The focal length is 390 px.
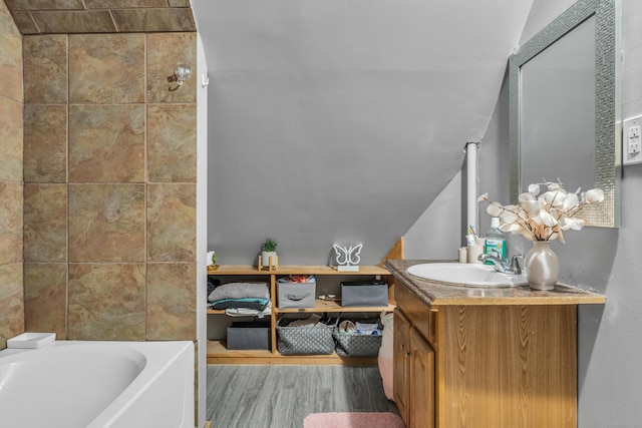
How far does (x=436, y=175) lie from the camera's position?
252 cm

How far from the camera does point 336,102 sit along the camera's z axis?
2127 mm

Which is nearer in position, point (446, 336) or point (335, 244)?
point (446, 336)

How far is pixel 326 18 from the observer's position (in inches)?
71.4

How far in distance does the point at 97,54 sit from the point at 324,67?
3.49 feet

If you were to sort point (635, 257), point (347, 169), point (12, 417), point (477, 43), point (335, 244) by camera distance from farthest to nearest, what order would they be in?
1. point (335, 244)
2. point (347, 169)
3. point (477, 43)
4. point (12, 417)
5. point (635, 257)

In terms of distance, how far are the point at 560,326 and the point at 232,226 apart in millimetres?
2130

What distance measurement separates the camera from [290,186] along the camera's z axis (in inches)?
100.0

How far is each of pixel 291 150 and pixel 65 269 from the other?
1.31 m

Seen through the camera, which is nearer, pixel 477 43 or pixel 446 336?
pixel 446 336

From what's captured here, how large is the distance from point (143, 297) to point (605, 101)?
196 centimetres

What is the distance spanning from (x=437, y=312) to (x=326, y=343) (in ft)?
5.38

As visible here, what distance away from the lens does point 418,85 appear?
204cm

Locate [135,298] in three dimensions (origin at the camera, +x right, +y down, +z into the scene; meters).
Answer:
(-0.86, 0.39, 1.80)

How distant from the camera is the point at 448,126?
2219 mm

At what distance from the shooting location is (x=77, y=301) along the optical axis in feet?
5.93

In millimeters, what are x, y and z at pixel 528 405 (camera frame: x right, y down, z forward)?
(704, 651, 1318)

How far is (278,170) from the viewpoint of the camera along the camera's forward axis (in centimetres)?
246

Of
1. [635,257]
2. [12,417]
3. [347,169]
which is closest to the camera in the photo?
[635,257]

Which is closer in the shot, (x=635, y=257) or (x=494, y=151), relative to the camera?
(x=635, y=257)

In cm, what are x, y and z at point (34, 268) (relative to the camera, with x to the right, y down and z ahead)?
(-134, 25, 181)

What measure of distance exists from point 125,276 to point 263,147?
1.04m

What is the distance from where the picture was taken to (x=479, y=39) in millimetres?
1860
